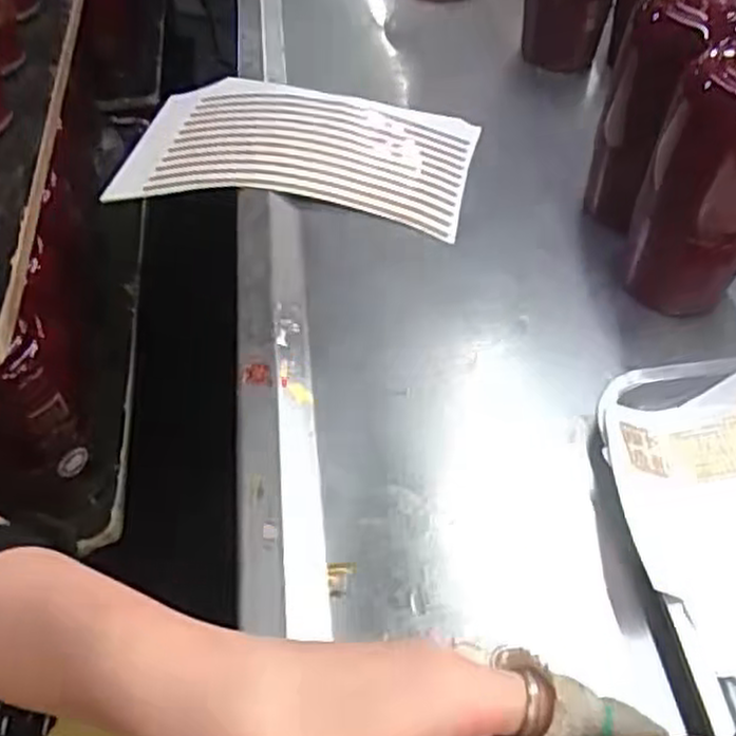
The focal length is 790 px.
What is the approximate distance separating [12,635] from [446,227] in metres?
0.416

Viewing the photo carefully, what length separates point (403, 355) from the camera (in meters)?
0.504

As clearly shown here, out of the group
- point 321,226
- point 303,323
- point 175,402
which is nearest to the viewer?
point 303,323

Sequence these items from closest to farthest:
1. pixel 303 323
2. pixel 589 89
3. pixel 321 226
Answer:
pixel 303 323, pixel 321 226, pixel 589 89

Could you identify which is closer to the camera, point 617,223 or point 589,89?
point 617,223

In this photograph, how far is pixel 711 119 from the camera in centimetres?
45.9

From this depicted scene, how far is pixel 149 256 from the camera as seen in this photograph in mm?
644

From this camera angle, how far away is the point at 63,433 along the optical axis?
1.872 ft

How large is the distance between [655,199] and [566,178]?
135 mm

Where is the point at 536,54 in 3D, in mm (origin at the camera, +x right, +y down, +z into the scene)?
(170, -315, 774)

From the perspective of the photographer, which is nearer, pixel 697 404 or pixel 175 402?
pixel 697 404

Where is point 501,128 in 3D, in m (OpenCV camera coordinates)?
(0.120, -0.217, 0.701)

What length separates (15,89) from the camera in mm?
676

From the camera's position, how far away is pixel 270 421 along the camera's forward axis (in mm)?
464

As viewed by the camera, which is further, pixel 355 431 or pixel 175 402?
pixel 175 402

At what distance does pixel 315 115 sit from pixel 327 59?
2.143ft

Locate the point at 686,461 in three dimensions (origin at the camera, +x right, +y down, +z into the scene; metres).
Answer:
(0.187, 0.055, 0.453)

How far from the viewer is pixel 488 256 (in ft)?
1.915

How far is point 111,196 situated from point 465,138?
288 millimetres

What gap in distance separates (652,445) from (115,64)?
85.5cm

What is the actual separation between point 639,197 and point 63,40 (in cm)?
52.1

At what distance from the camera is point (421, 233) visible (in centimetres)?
58.9

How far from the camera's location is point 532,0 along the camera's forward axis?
74.4cm
